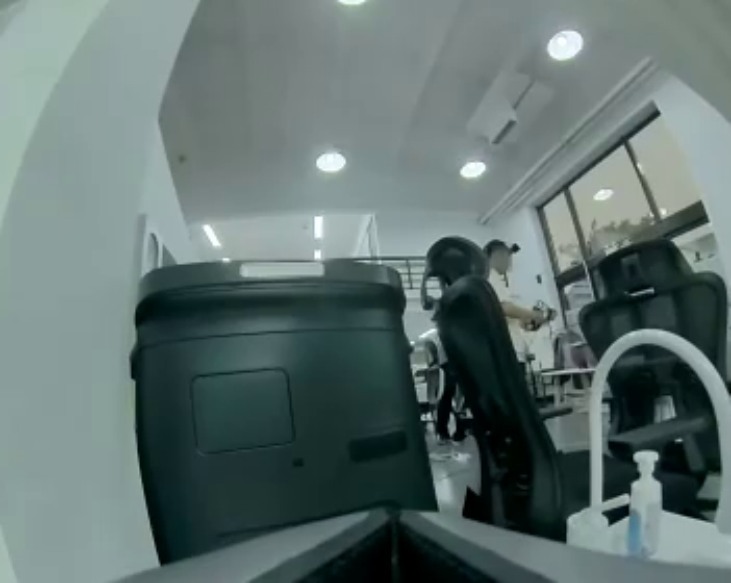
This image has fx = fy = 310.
1. Along the viewing direction, how far away is the black bin near (275, 421)? Answer in m. Leave out the unit.
0.47
